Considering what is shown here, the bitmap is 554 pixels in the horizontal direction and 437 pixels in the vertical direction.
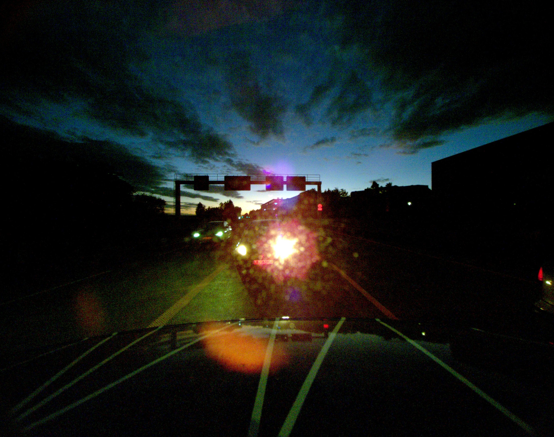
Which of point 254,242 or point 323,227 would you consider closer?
point 254,242

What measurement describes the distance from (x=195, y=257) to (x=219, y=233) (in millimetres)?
3565

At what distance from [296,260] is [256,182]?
23287 mm

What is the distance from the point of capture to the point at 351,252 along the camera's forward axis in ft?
28.3

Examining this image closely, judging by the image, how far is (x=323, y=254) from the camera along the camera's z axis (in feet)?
27.3

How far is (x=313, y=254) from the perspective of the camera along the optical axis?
8.42m

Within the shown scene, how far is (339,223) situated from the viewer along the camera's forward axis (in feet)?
59.1

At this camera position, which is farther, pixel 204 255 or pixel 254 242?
pixel 204 255

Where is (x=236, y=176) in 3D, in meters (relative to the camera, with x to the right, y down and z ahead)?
(-6.30, -6.55, 29.20)

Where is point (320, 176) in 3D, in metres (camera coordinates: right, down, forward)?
(6.41, -6.67, 29.53)

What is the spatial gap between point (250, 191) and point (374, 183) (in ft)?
158

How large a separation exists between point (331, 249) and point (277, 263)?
5.13 meters

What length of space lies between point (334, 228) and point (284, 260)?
1749cm

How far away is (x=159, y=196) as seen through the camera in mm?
26556

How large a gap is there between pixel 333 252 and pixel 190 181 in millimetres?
26426

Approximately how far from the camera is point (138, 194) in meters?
24.2

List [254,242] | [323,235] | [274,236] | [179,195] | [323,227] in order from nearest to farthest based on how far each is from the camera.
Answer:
[254,242], [274,236], [323,235], [323,227], [179,195]

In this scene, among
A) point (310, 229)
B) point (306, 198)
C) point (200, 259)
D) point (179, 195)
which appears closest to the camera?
point (200, 259)

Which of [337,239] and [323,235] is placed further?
[323,235]

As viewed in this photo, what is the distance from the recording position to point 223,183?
1143 inches

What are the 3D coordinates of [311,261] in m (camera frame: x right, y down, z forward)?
(1.25, 1.50, 7.22)

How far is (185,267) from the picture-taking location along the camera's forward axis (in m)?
7.09

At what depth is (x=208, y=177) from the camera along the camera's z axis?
28946mm
